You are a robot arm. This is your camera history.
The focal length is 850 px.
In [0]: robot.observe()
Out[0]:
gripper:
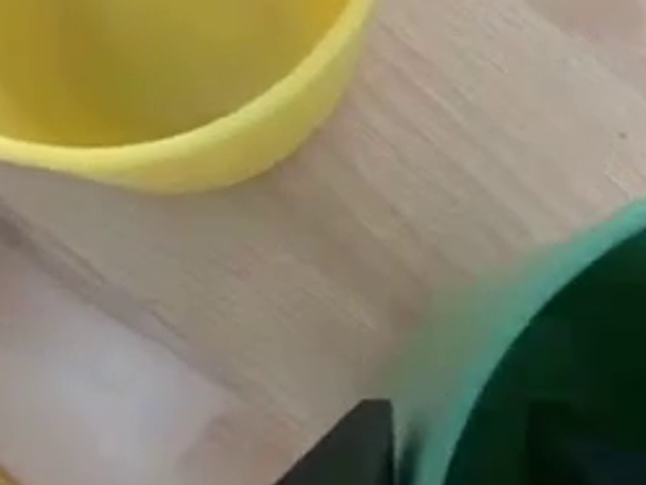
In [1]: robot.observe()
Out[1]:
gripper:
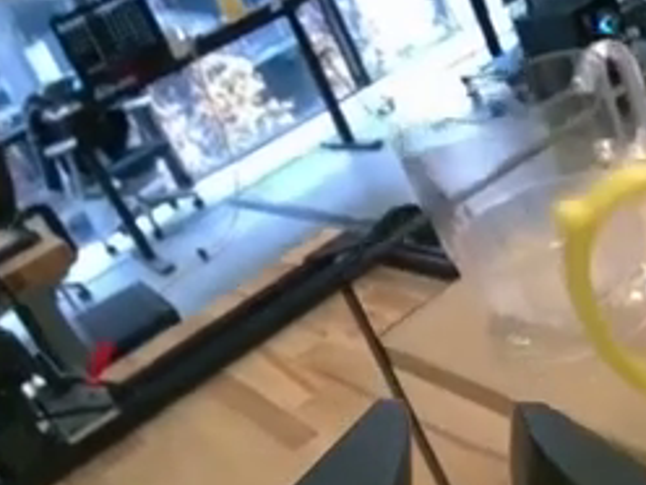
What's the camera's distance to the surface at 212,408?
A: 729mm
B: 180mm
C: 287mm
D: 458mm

A

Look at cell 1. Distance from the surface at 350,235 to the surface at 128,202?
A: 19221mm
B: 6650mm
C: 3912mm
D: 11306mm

C

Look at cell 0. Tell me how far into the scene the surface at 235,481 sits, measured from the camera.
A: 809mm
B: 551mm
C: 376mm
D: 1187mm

C

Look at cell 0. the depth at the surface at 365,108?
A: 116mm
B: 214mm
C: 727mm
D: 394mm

B

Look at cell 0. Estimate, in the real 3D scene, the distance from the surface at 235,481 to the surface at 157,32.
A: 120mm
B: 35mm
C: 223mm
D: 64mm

C

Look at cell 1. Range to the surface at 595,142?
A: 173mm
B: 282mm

B

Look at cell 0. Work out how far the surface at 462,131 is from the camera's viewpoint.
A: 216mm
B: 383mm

A

